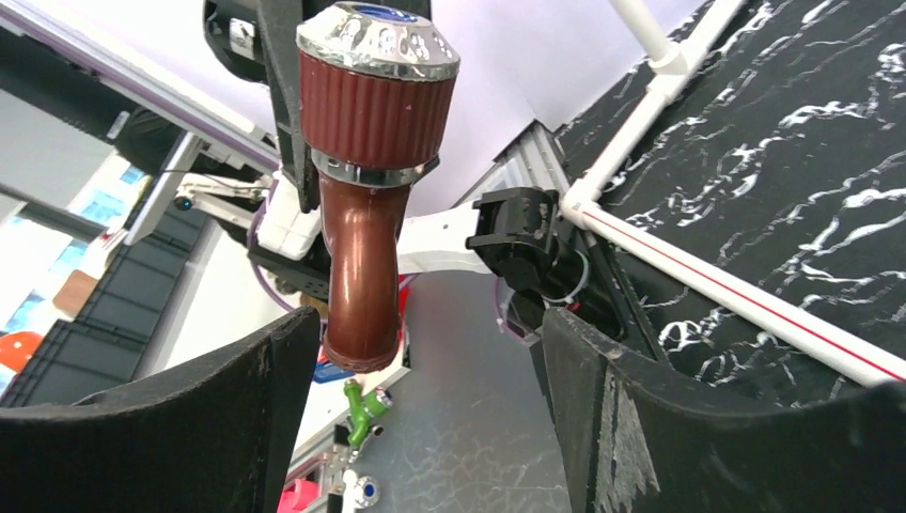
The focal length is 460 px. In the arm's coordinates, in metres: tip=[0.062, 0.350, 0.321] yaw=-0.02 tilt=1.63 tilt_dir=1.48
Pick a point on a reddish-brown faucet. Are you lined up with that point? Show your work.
Reddish-brown faucet: at (378, 61)
Spot straight below the gripper: (788, 508)
Error right in the image ≈ 0.054 m (measured parallel to the ground, though from here the point appears left of the landing spot)
Error up in the image ≈ 0.005 m
Image right, in the arm's axes = (cos(yaw), sin(yaw)) = (cos(-0.02), sin(-0.02)) = (1.000, -0.020)
Image up, in the arm's axes = (-sin(yaw), cos(yaw)) = (0.020, 1.000)
Move = error right * image right + error up * image up = 0.054 * (1.000, -0.020) + 0.005 * (0.020, 1.000) = (0.054, 0.004) m
New position = tip + move = (0.062, 0.350) + (0.054, 0.004) = (0.116, 0.354) m
Length of the move = sqrt(0.054^2 + 0.004^2) = 0.054 m
Lined up (within 0.02 m)? 0.054 >= 0.02, so no
